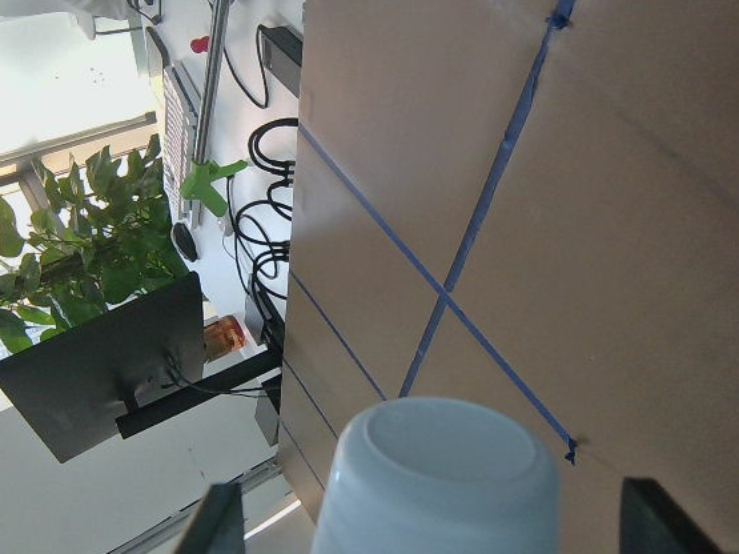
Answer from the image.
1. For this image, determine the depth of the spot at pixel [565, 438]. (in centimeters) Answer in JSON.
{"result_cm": 46.3}
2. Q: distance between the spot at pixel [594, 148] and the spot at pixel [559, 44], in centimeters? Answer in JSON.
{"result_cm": 5.8}
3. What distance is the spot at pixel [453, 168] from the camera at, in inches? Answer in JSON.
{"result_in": 17.5}
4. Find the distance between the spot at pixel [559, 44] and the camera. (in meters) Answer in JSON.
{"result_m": 0.327}
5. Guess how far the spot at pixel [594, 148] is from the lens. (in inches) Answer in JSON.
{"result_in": 13.2}
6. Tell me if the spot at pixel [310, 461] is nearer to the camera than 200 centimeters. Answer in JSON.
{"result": true}
